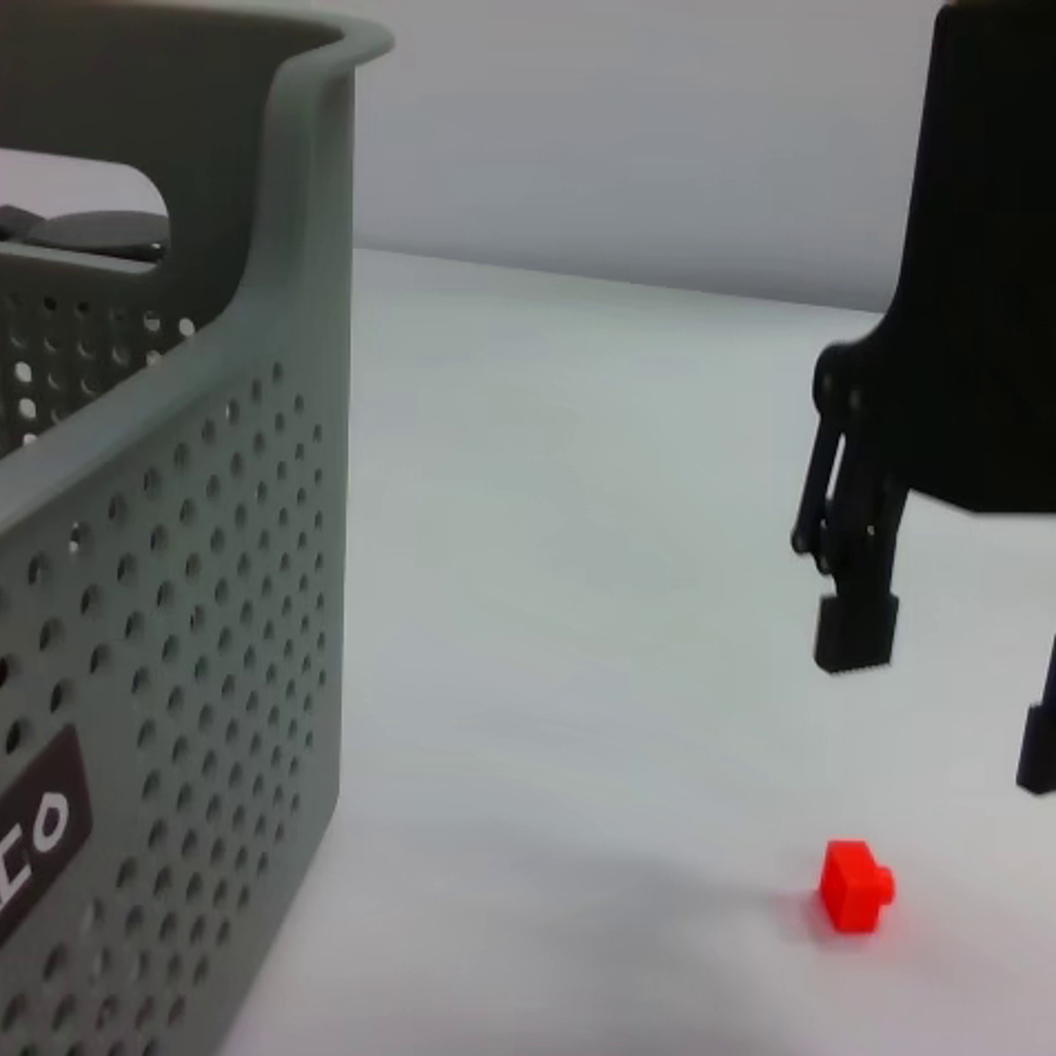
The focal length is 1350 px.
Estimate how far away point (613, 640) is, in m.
0.439
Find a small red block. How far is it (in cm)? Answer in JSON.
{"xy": [857, 884], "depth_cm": 31.9}
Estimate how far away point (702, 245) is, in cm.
79.6
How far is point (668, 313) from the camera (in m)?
0.738
